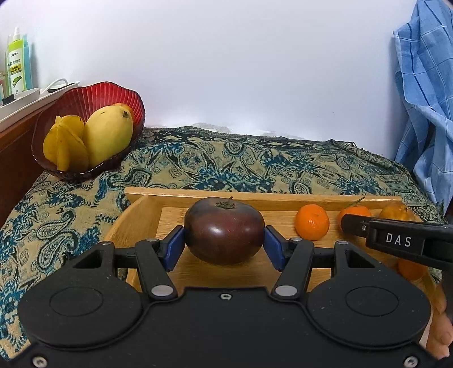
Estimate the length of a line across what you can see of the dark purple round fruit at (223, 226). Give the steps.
Physical size ≈ 4.8 cm
Opposite edges: (221, 265), (226, 198)
Size in the image = √((226 − 221)² + (265 − 198)²) = 67 px
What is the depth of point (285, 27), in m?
0.39
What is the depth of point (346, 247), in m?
0.09
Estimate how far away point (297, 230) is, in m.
0.20
